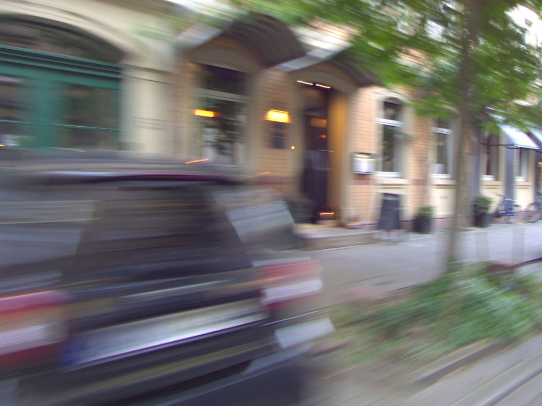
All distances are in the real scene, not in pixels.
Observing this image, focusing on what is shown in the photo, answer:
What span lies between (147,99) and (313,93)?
12.5 ft

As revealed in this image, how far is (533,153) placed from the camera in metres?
13.7

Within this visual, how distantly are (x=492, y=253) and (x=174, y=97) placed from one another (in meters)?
6.19

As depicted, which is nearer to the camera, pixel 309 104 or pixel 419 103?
pixel 419 103

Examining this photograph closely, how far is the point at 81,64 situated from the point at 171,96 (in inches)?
50.1

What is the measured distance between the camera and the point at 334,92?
8799mm

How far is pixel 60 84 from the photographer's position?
5693mm

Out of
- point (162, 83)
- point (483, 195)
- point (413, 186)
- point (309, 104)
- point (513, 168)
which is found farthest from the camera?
point (513, 168)

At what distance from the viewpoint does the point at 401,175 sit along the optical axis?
9.95 m

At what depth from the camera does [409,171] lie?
9808mm

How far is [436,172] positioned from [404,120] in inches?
75.1

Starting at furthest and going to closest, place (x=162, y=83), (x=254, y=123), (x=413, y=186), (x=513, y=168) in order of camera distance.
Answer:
1. (x=513, y=168)
2. (x=413, y=186)
3. (x=254, y=123)
4. (x=162, y=83)

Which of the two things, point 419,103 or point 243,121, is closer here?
point 419,103

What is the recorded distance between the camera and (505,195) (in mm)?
11895

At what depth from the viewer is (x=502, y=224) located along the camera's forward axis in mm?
11506

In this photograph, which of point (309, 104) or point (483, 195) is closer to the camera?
point (309, 104)

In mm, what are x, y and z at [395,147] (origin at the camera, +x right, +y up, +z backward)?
(3133, 1339, -10110)

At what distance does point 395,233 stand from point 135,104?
6097 mm

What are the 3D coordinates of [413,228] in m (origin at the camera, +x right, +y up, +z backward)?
(3.46, -0.60, -9.87)

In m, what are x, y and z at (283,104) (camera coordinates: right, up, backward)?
(0.25, 1.77, -7.61)

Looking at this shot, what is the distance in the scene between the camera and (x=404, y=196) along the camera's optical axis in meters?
9.80

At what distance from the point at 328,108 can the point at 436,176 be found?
397cm

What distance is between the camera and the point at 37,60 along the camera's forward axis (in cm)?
547
